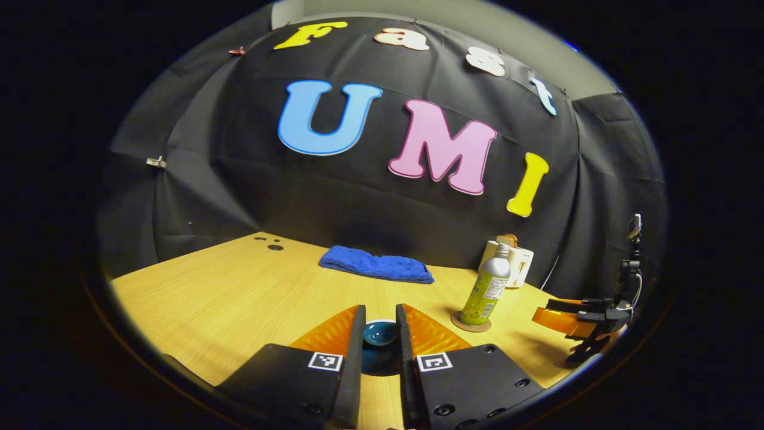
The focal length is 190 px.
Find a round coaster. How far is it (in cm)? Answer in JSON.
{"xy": [483, 327], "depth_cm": 29.1}
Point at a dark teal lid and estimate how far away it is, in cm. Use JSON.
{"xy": [380, 332], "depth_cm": 11.2}
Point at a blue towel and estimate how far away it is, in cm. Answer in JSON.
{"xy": [375, 265], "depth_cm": 58.9}
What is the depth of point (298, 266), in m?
0.476
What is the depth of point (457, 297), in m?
0.458
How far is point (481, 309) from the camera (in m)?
0.293
